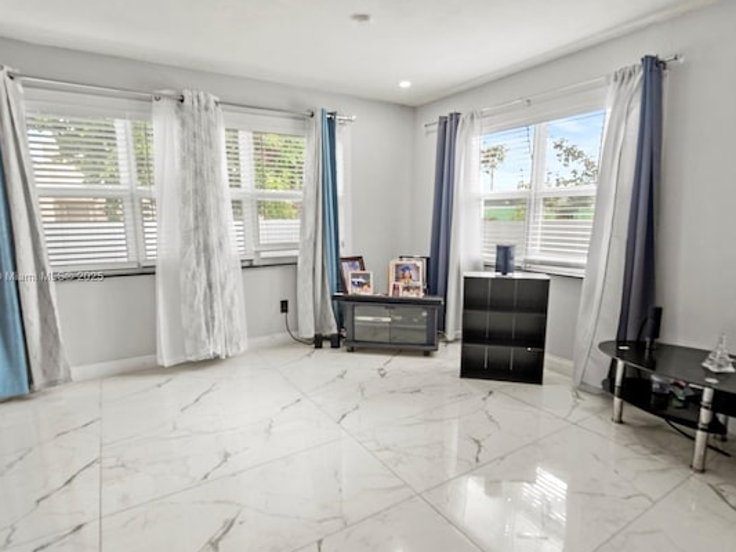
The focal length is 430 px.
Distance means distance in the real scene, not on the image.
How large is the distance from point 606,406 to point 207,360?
2832mm

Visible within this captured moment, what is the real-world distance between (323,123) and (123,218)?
171cm

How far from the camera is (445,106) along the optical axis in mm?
3911

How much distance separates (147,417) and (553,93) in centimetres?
335

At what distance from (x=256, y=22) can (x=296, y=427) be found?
227cm

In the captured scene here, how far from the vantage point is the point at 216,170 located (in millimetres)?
3161

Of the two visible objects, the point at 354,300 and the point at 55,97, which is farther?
the point at 354,300

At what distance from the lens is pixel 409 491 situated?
1793 mm

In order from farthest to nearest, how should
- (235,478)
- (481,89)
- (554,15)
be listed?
(481,89) > (554,15) > (235,478)

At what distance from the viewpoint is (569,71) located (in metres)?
2.92

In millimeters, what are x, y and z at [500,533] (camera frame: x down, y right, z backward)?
(944, 485, -1566)

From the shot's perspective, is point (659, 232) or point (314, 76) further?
point (314, 76)

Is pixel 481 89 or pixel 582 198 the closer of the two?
pixel 582 198

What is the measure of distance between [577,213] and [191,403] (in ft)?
9.42

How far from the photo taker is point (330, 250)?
3.73 meters

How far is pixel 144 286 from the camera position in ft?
10.4

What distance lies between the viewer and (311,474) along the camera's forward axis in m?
1.92

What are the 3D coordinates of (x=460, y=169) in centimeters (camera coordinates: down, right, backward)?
(-90, 78, -362)

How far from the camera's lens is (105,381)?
9.82ft

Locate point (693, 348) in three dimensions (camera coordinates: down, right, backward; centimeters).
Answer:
(40, 180, -236)

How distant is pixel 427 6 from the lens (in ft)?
7.29

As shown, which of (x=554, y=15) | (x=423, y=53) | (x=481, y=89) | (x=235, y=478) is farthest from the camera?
(x=481, y=89)

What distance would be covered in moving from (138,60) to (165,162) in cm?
72
